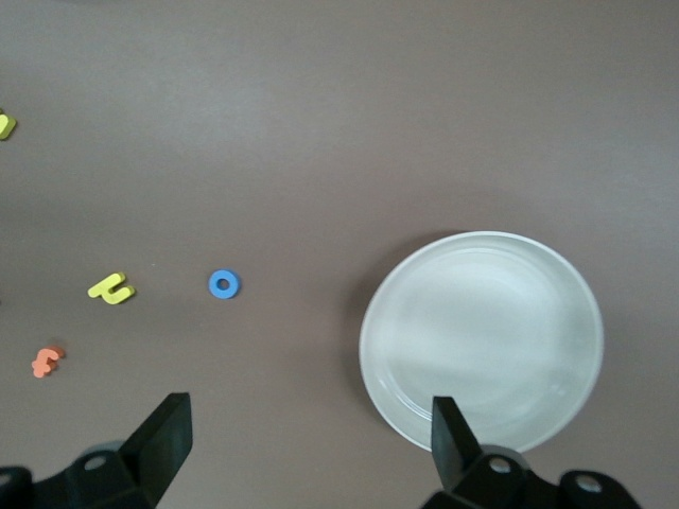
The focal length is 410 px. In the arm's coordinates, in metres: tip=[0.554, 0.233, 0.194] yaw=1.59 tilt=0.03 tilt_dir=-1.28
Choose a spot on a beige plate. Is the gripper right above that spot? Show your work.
Beige plate: pixel (483, 334)
Where the gripper would land: (334, 296)
Error right in the image ≈ 0.129 m
Error up in the image ≈ -0.034 m
Image right, in the arm's axes = (cos(yaw), sin(yaw)) = (cos(1.59), sin(1.59)) = (-0.019, 1.000)
Image up, in the arm's axes = (-sin(yaw), cos(yaw)) = (-1.000, -0.019)
Move = error right × image right + error up × image up = 0.129 × (-0.019, 1.000) + (-0.034) × (-1.000, -0.019) = (0.032, 0.130) m
Goal = tip + move = (0.554, 0.233) + (0.032, 0.130) = (0.586, 0.363) m
Distance to move = √(0.032² + 0.130²) = 0.134 m
Lined up (within 0.02 m)? 0.134 ≥ 0.02, so no
